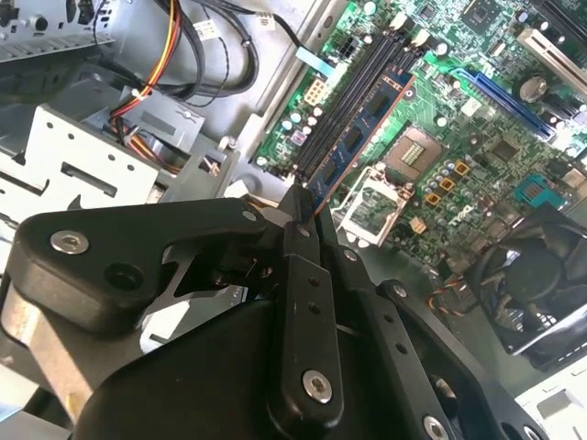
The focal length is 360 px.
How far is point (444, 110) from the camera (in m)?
0.306
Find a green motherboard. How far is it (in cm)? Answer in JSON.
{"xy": [447, 176], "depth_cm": 33.6}
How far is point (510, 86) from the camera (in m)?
0.294
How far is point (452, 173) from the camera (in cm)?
33.4
